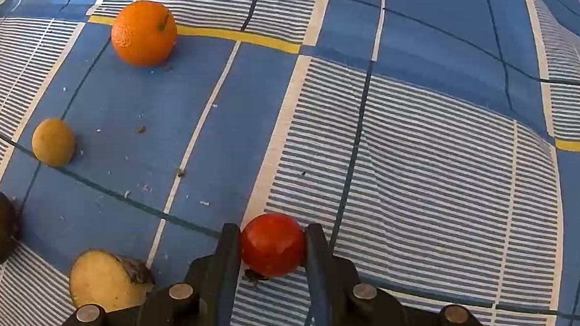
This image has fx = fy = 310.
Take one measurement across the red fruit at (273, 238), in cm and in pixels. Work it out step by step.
True size ≈ 2.6 cm
Opposite edges: (273, 212), (273, 278)
Apparent size = 278 - 212 = 66 px
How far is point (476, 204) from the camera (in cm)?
12.9
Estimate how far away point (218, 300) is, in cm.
7.7
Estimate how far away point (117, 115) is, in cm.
16.0
